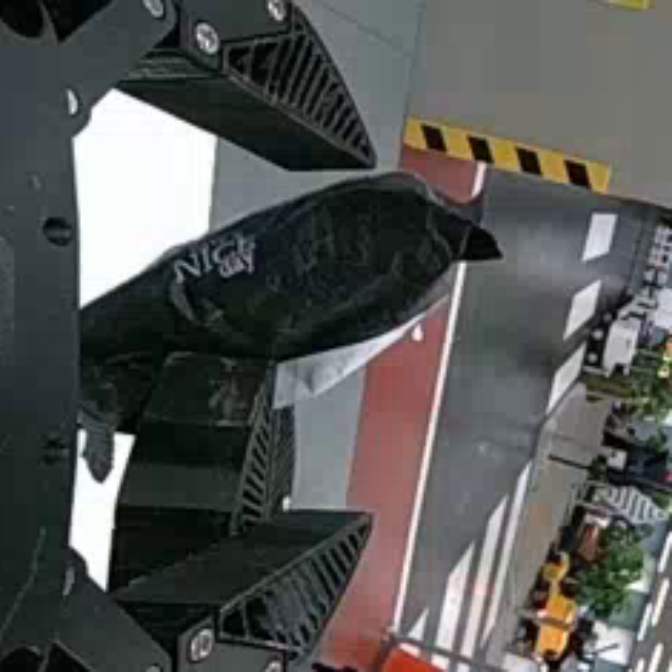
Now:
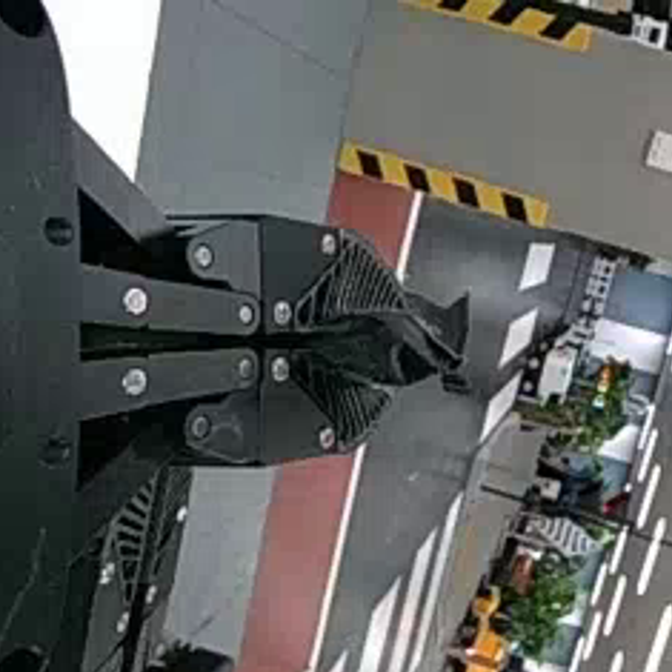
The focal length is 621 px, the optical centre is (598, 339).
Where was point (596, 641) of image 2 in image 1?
[663, 608]
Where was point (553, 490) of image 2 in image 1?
[619, 460]
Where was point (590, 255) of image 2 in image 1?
[652, 224]
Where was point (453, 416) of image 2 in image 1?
[520, 386]
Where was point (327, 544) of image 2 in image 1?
[405, 510]
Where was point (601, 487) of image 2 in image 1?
[667, 457]
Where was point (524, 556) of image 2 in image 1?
[592, 524]
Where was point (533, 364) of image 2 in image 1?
[597, 335]
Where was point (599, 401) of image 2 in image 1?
[663, 371]
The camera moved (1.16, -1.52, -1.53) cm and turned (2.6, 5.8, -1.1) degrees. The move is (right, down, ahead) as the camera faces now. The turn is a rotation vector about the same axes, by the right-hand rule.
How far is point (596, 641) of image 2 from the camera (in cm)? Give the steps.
In image 1: (663, 608)
Lens distortion: small
With the camera's turn undone = (663, 608) rotated by (-2.6, -5.8, 1.1) degrees = (595, 641)
Shift in x = 595 − 596 = -1 px, too small to triangulate
Depth by eye ≈ 780.3 cm
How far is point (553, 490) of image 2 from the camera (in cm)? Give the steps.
In image 1: (619, 460)
Lens distortion: small
With the camera's turn undone = (619, 460) rotated by (-2.6, -5.8, 1.1) degrees = (553, 490)
Shift in x = 553 − 553 = 0 px, too small to triangulate
Depth by eye ≈ 800.5 cm
